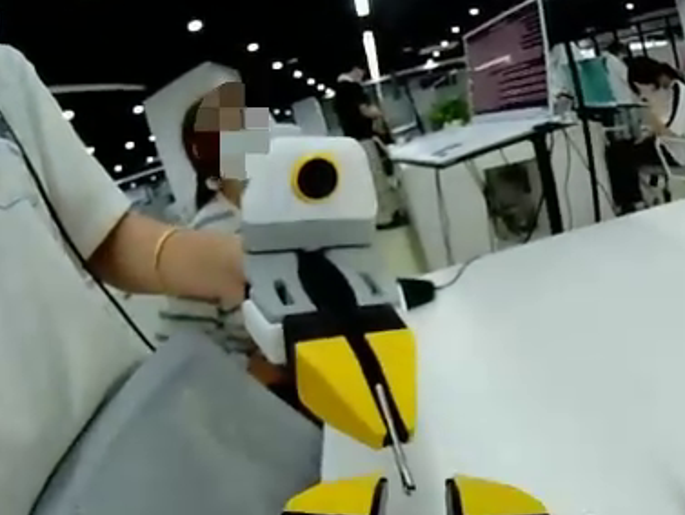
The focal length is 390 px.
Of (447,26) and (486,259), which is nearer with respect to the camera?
(486,259)

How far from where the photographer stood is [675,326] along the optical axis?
26.4 centimetres

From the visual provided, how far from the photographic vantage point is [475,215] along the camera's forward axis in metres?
1.975

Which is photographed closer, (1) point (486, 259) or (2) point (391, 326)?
(2) point (391, 326)

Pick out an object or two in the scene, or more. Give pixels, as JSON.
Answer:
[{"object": "thin cotter pin", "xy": [400, 464]}]

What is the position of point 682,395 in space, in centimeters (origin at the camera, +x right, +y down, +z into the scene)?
(25.9, 9.9, 19.5)

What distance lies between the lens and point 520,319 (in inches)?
15.12

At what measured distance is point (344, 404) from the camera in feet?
0.392

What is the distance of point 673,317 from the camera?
276mm

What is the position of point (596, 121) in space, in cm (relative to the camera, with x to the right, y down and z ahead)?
(130.5, -78.7, 164.1)

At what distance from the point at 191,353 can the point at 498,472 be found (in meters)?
0.252

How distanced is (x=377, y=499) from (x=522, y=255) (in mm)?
514

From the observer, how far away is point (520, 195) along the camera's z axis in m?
2.111

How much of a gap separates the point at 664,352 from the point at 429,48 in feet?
18.181

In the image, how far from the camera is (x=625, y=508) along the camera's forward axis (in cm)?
14.7

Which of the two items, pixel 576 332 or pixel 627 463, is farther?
pixel 576 332

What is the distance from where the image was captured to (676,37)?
3.179 m

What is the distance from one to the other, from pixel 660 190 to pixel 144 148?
17.334ft
